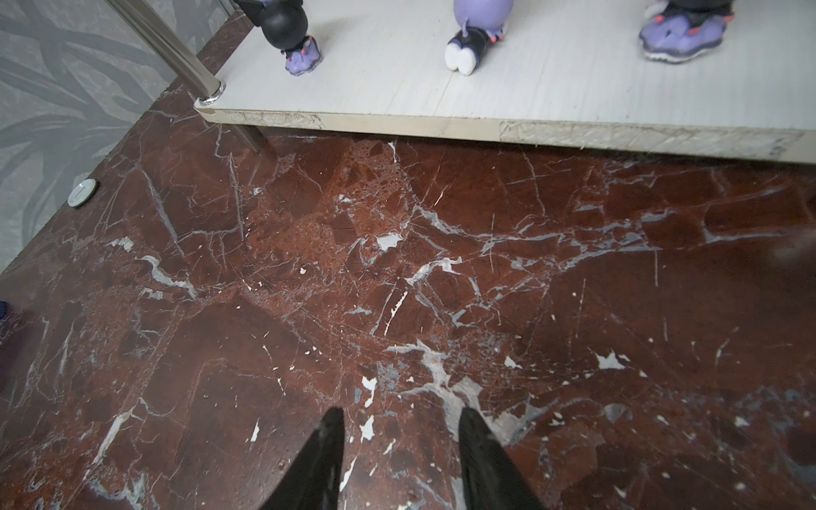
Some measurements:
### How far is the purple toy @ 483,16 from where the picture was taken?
From where the picture was taken, the purple toy @ 483,16 is about 6.7 inches away.

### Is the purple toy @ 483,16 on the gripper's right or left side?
The lateral correction needed for the purple toy @ 483,16 is to the right.

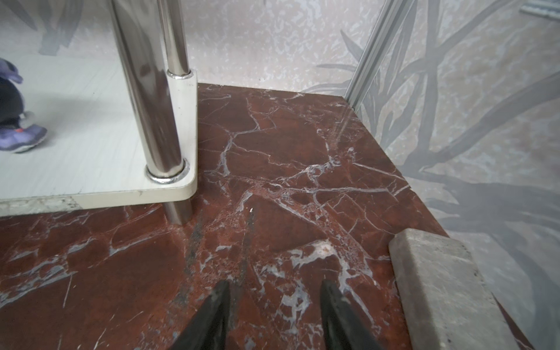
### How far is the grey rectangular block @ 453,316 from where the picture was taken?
From where the picture was taken, the grey rectangular block is about 6.1 inches away.

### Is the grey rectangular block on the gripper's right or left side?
The lateral correction needed for the grey rectangular block is to the right.

